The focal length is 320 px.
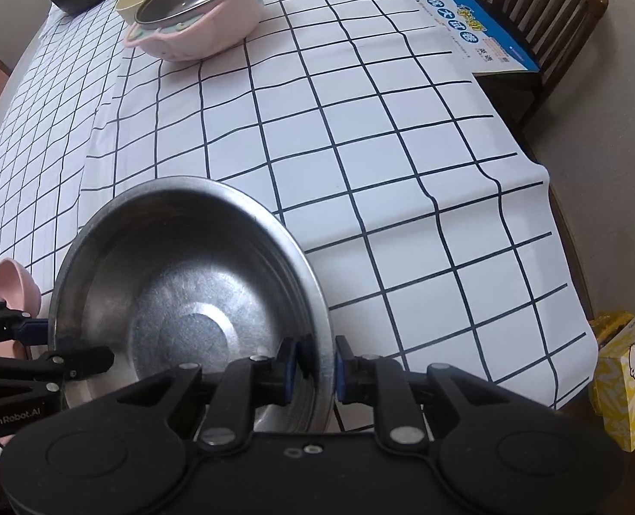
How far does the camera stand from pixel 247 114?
0.757ft

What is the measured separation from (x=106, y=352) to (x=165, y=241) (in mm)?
76

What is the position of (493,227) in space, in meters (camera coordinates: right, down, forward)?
(0.113, -0.020, 0.184)

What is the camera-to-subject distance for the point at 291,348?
0.111m

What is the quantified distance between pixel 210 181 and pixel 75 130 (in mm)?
285

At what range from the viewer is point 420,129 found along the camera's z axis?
0.210 metres

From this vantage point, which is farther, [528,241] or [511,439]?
[528,241]

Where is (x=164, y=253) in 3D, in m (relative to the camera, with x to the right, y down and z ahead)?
(-0.087, -0.003, 0.167)

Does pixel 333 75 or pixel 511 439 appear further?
pixel 333 75

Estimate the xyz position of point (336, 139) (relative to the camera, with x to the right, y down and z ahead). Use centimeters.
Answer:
(1.4, -8.4, 21.5)

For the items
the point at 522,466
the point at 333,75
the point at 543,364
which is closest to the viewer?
the point at 522,466

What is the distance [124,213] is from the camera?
0.150 meters

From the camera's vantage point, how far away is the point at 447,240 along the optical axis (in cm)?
18.7

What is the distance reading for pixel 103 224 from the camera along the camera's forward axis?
148mm

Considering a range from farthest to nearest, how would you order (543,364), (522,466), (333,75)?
(333,75) > (543,364) > (522,466)

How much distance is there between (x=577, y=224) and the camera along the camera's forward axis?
743 mm

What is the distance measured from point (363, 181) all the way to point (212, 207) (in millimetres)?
104

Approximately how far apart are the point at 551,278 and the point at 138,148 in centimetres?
34.2

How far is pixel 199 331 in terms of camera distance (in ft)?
0.536

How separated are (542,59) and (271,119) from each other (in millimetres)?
835

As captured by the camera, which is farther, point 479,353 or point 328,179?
point 328,179

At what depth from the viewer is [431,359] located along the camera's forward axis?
0.569 feet

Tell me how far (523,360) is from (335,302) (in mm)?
128
